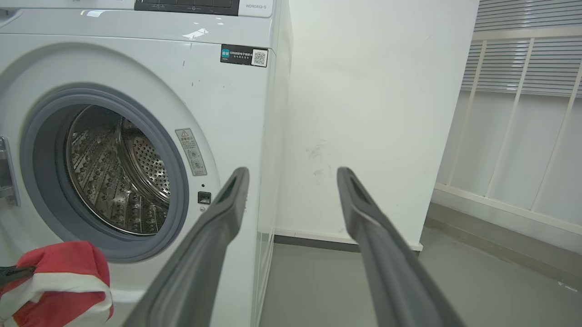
- farthest of point 376,67 and point 201,226: point 376,67
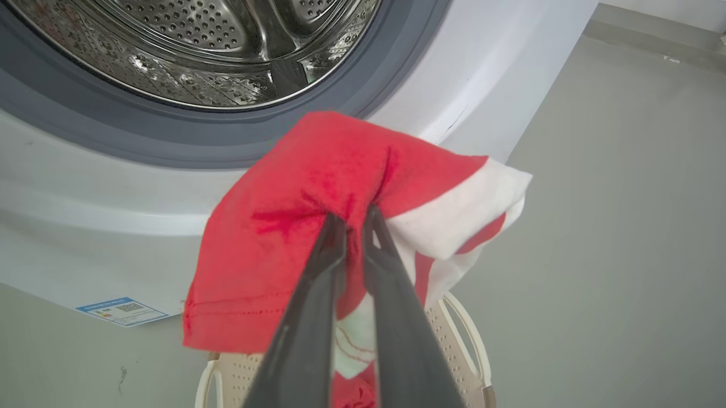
- farthest of point 619,310 and point 188,208: point 619,310
